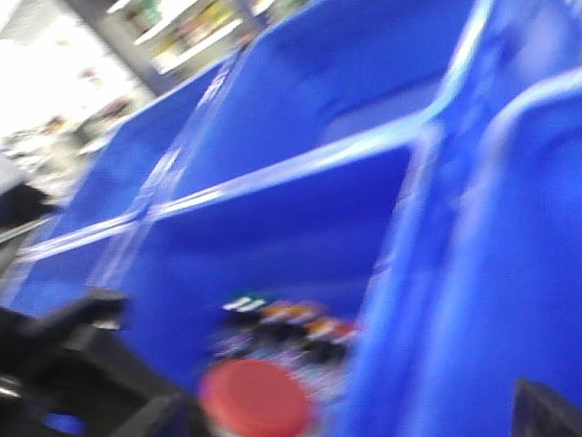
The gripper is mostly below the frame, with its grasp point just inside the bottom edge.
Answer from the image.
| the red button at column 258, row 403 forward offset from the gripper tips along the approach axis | 6 centimetres |
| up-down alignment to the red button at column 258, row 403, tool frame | down: 3 centimetres |
